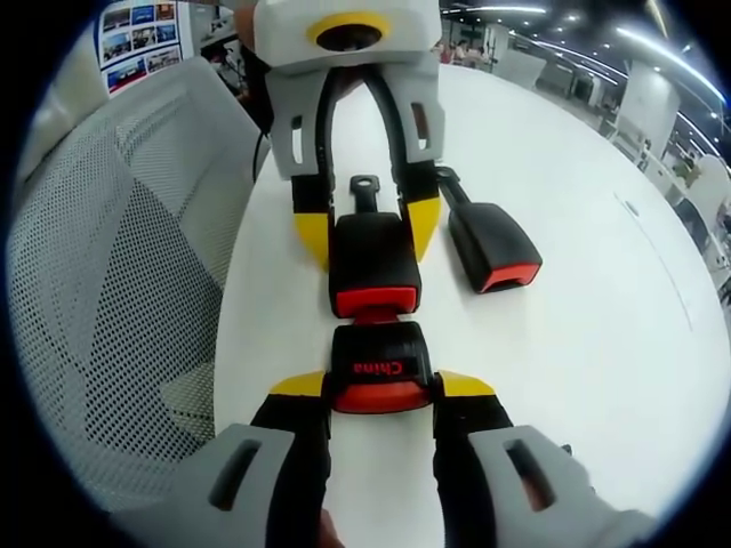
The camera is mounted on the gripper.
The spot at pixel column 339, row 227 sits 16.1 centimetres from the camera.
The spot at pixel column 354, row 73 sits 9.9 centimetres from the camera.
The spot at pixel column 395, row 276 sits 13.5 centimetres from the camera.
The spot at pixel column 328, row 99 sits 9.9 centimetres from the camera.
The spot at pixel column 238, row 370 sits 13.0 centimetres from the camera.
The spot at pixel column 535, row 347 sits 14.1 centimetres from the camera.
